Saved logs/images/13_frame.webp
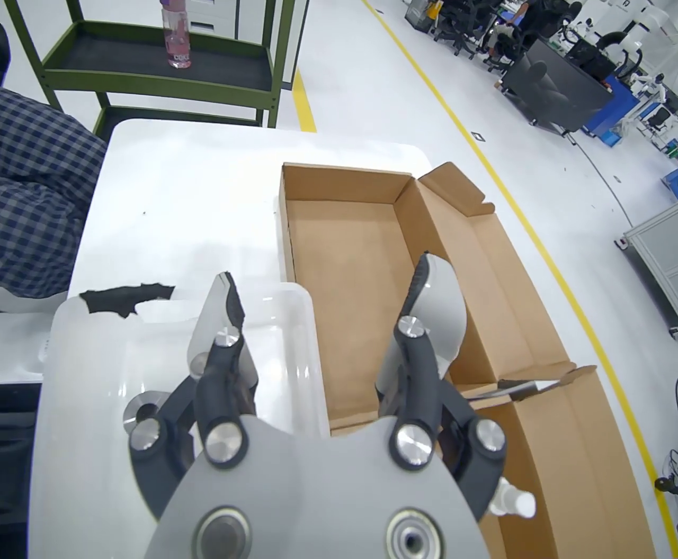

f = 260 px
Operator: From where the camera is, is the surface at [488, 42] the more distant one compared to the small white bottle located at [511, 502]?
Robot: yes
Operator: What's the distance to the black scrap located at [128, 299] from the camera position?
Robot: 199 millimeters
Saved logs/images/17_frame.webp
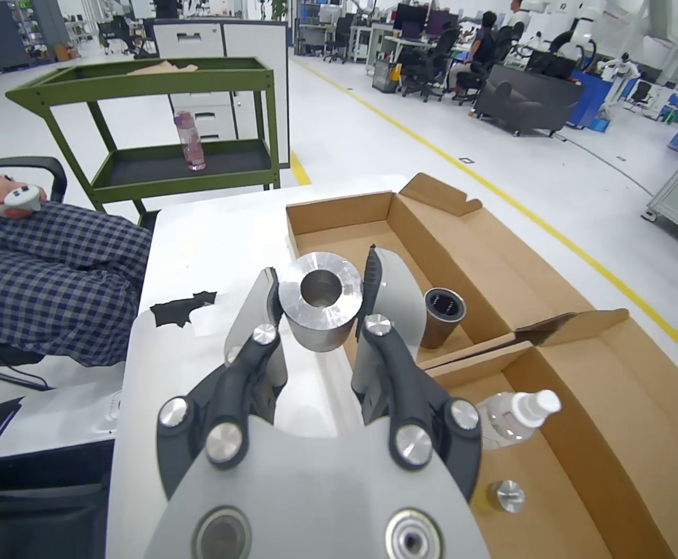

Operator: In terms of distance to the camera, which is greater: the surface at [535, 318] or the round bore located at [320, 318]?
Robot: the surface at [535, 318]
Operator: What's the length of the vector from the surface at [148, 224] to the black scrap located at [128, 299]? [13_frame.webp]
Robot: 178 millimeters
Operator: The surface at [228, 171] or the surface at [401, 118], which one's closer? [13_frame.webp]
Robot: the surface at [228, 171]
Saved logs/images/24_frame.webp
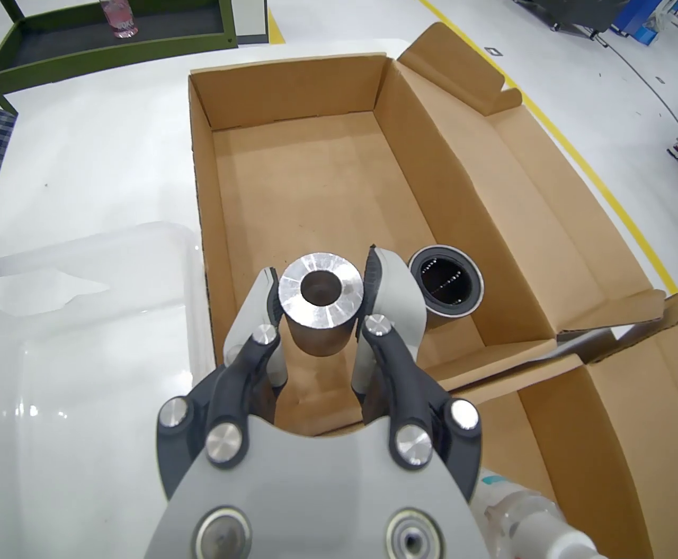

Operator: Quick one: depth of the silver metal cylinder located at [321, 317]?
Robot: 104 millimeters
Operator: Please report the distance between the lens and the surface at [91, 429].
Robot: 179 millimeters
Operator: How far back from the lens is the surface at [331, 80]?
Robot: 273 millimeters
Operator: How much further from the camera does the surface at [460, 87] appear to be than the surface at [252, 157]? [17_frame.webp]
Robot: 2607 millimeters
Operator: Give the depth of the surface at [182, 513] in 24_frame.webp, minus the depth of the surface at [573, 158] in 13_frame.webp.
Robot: -2656 millimeters
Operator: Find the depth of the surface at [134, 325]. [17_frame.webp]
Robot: 248 millimeters
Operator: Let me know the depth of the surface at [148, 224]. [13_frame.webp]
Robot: 333 millimeters
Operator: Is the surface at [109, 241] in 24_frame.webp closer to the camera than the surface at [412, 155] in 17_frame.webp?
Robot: yes
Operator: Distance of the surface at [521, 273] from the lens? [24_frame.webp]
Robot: 174 millimeters
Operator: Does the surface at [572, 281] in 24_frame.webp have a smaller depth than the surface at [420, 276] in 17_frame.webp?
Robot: yes
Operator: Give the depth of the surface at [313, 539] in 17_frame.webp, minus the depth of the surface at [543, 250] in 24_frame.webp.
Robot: -158 millimeters
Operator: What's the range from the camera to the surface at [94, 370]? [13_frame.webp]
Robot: 240 millimeters
